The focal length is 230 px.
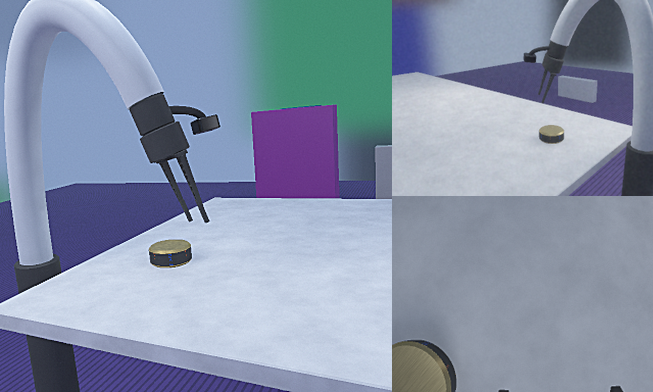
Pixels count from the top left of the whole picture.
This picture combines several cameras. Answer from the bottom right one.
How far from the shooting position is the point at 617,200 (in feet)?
0.926

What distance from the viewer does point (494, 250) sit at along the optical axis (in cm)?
26.0

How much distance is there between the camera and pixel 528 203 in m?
0.271

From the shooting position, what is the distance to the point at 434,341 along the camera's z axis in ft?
0.793

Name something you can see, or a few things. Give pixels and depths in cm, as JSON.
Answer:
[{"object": "can", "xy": [416, 379], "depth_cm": 20.2}]

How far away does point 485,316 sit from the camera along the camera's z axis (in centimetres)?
25.0

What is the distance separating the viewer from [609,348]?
255 mm

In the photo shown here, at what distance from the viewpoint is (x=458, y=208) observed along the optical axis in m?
0.264
